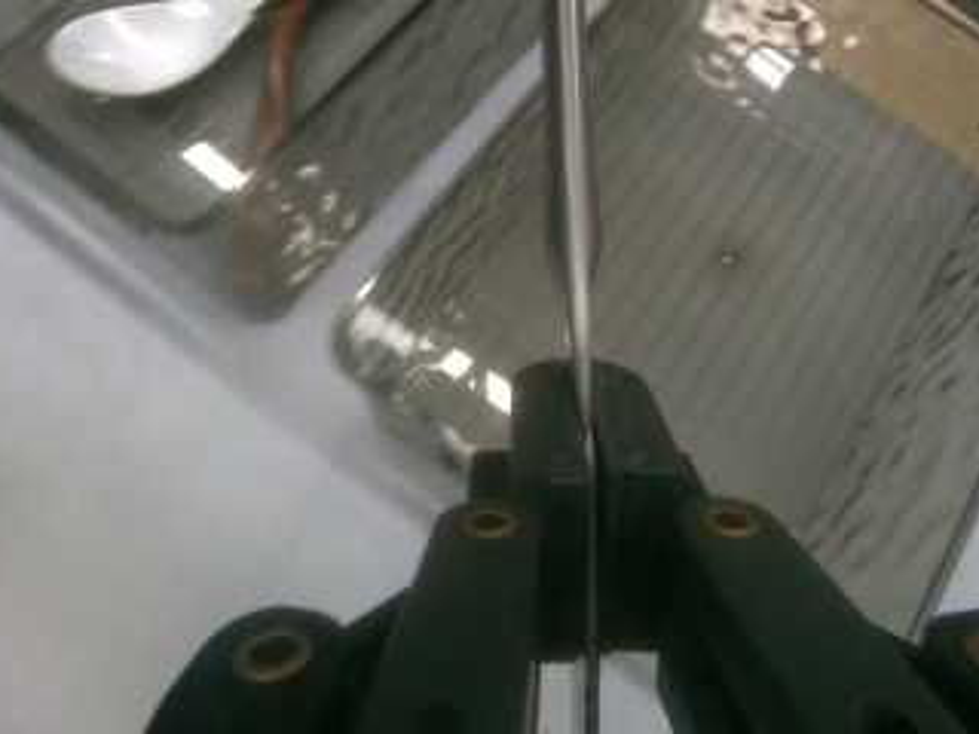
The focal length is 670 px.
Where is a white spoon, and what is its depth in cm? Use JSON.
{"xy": [133, 50], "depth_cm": 23.0}
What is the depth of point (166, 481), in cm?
21.7
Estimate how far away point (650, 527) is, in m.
0.08
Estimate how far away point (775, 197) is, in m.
0.27
